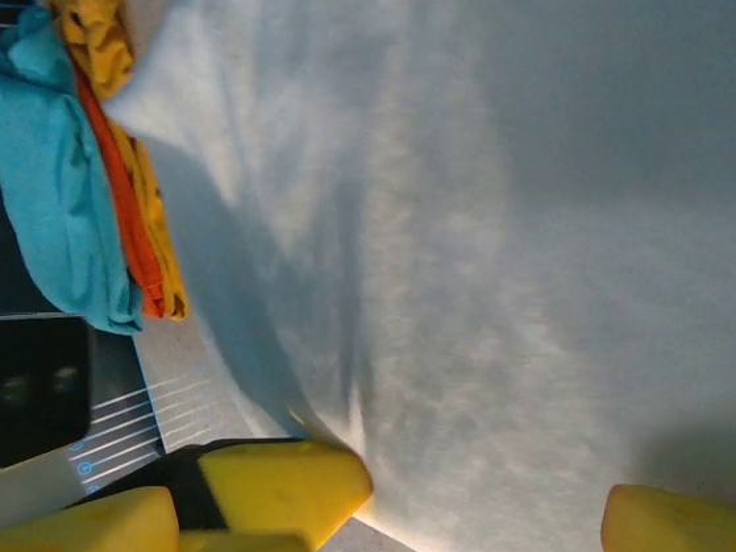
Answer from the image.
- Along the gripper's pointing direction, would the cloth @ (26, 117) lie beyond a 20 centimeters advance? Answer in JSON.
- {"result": true}
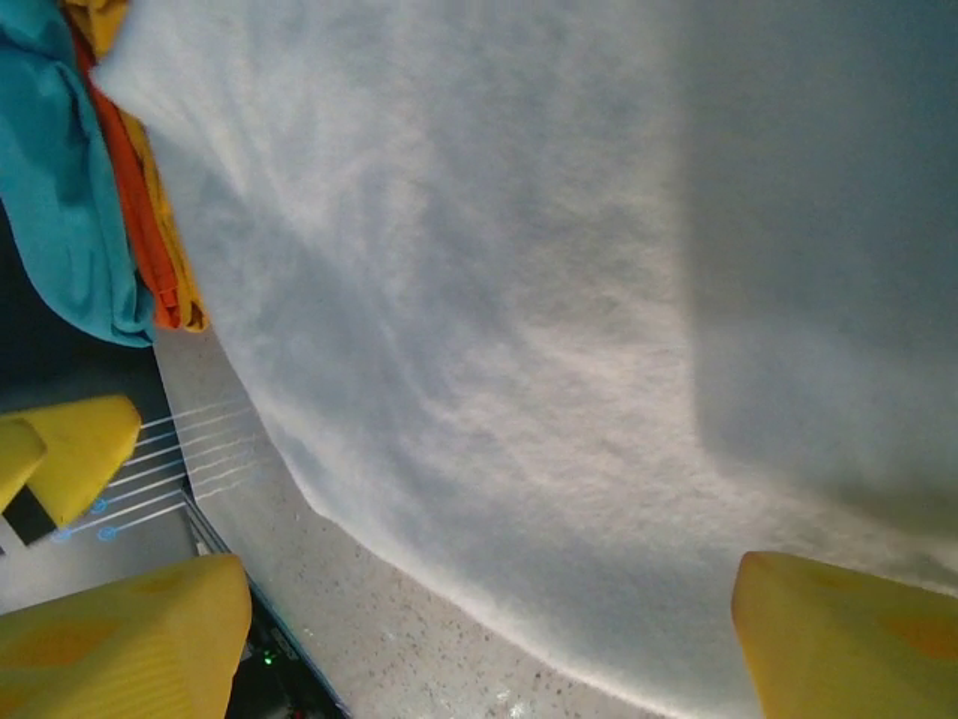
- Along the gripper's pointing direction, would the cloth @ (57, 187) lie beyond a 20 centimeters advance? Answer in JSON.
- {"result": true}
